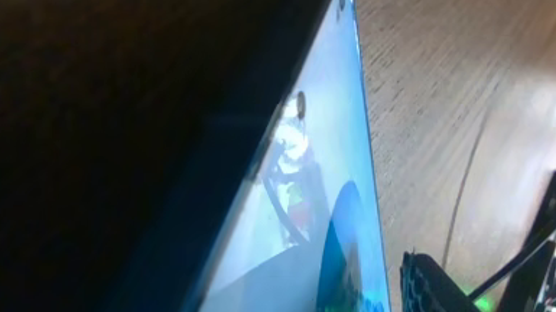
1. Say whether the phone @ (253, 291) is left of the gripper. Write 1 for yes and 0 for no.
1
